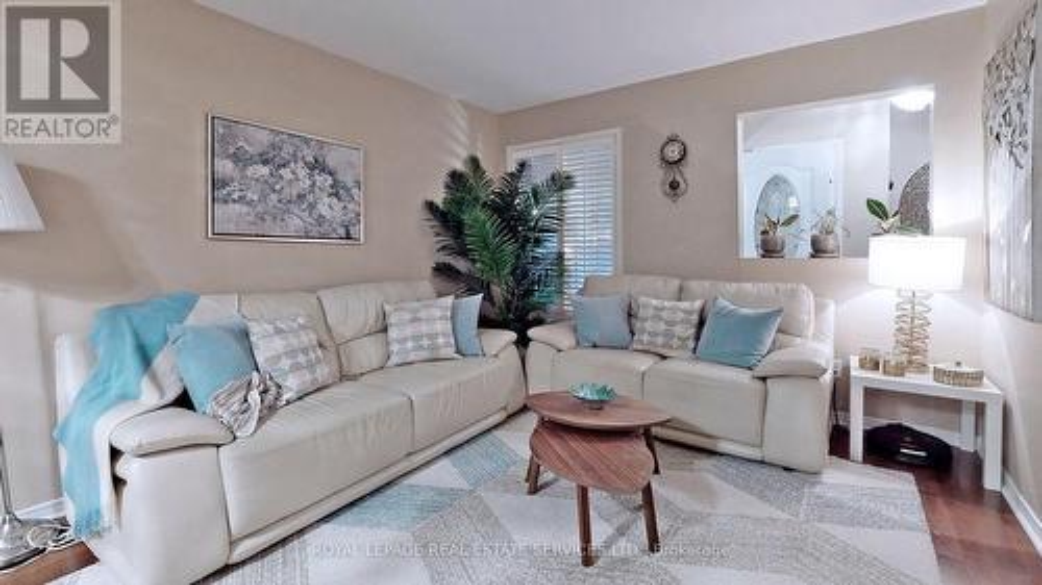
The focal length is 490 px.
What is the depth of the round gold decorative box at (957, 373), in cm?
244.9
